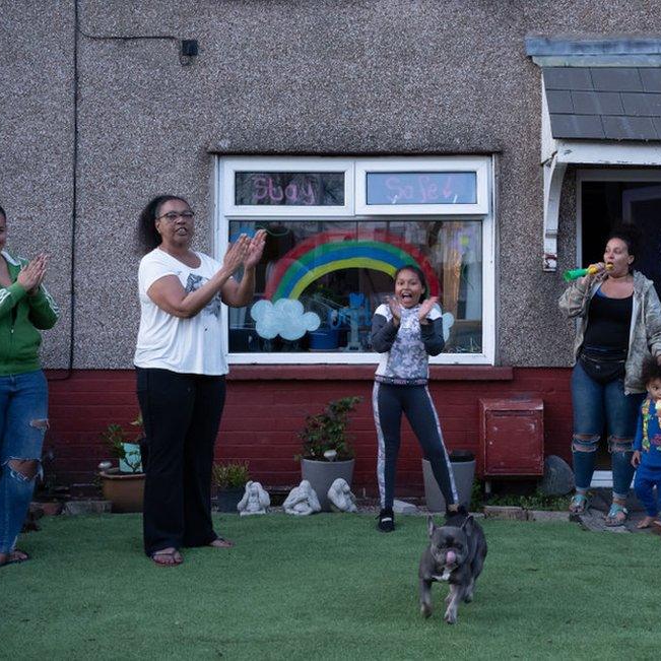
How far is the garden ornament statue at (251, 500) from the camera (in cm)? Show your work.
Edges: (252, 480), (252, 515)
Real size ≈ 22.7 cm
Size in pixels = 515 - 480 = 35 px
Focal length ≈ 1120 px
Depth = focal length × real size / size in pixels = 1120 × 22.7 / 35 = 726.4 cm
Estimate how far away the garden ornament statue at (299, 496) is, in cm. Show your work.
Edges: (282, 506), (321, 506)
Real size ≈ 25.1 cm
Size in pixels = 321 - 282 = 39 px
Depth = focal length × real size / size in pixels = 1120 × 25.1 / 39 = 720.8 cm
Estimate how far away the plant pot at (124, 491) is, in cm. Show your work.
Edges: (101, 489), (144, 489)
Real size ≈ 28.3 cm
Size in pixels = 144 - 101 = 43 px
Depth = focal length × real size / size in pixels = 1120 × 28.3 / 43 = 737.1 cm
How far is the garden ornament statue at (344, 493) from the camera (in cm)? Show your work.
Edges: (336, 478), (353, 512)
Real size ≈ 24.9 cm
Size in pixels = √((353 - 336)² + (512 - 478)²) = 38 px
Depth = focal length × real size / size in pixels = 1120 × 24.9 / 38 = 733.9 cm
